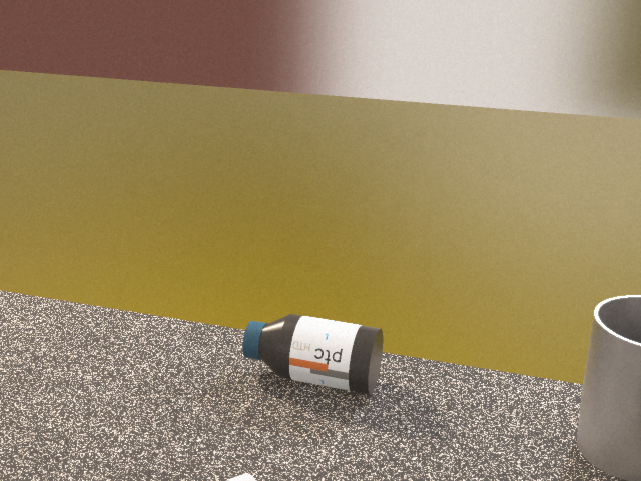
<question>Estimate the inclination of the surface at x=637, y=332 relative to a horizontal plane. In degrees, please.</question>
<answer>90</answer>
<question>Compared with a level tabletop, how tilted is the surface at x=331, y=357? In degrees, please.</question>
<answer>66</answer>
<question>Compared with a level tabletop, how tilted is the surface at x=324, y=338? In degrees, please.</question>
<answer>35</answer>
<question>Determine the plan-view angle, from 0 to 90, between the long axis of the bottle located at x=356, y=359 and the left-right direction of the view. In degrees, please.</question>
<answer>16</answer>
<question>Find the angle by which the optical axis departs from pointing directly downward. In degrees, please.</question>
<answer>67</answer>
